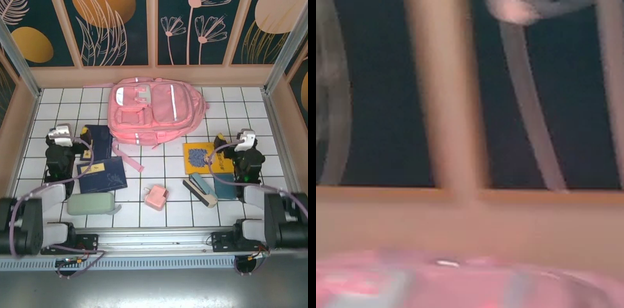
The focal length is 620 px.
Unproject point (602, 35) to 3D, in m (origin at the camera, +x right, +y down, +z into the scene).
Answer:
(0.110, -0.098, 0.507)

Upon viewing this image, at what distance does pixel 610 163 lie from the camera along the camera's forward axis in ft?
1.767

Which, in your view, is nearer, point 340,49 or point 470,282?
point 470,282

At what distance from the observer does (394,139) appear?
613mm

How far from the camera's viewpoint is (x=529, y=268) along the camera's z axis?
53.7 centimetres

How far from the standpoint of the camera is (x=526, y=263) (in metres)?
0.597

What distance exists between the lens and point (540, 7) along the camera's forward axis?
519mm

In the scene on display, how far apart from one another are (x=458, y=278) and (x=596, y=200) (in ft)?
0.468

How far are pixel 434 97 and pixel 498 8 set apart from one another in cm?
10.5

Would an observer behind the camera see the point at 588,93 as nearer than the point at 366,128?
Yes

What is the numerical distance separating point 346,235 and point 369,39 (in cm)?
21.2

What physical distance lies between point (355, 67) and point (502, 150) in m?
0.162

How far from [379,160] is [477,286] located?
0.188 metres

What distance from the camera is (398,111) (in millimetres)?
601

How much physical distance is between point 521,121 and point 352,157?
7.30 inches

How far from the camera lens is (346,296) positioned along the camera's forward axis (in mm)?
528

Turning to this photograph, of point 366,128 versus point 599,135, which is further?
point 366,128

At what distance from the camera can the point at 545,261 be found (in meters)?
0.589

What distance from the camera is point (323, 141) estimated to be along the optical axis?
64.5cm

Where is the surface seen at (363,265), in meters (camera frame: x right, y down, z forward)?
(-0.098, 0.103, 0.582)

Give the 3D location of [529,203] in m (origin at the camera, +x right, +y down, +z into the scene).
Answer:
(0.057, 0.047, 0.578)
